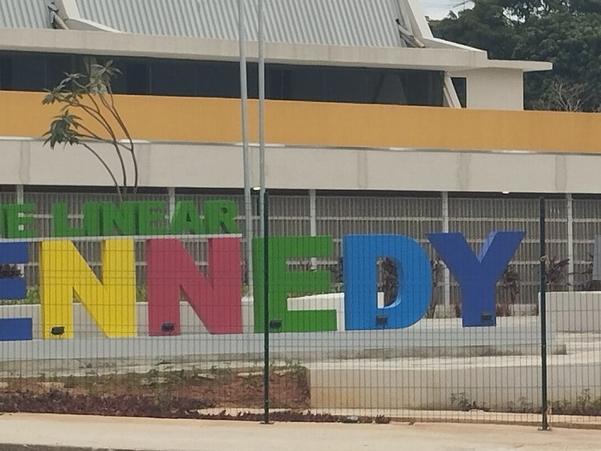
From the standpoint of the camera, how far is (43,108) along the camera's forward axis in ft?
166

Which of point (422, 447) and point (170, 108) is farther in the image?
point (170, 108)

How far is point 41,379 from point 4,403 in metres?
3.99

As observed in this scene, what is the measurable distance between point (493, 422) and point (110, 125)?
29694 mm

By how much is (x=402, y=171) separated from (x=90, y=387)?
2673cm

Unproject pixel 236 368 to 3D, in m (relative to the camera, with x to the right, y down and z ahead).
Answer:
(-0.95, 2.15, 29.02)

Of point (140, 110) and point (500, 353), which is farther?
point (140, 110)

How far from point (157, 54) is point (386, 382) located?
31.8 metres

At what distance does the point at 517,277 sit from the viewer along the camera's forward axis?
33.5 meters

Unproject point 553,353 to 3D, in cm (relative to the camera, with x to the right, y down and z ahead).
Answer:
(402, 203, 3110)

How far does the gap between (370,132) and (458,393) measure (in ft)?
97.8

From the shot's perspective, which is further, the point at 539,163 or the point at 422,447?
the point at 539,163

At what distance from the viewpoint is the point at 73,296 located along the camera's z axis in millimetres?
28647

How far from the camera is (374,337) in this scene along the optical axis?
3121 centimetres

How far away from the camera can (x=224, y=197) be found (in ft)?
165

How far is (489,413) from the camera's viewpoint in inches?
959

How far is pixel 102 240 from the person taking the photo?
30.5m

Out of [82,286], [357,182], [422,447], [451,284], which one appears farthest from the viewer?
[357,182]

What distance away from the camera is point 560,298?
128 feet

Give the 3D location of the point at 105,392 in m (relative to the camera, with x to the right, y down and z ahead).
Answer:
(-2.64, 2.27, 26.10)

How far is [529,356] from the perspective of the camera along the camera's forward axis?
3028 centimetres

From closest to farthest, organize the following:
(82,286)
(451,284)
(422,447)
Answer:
(422,447) → (82,286) → (451,284)

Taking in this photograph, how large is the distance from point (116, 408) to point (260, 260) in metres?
8.09
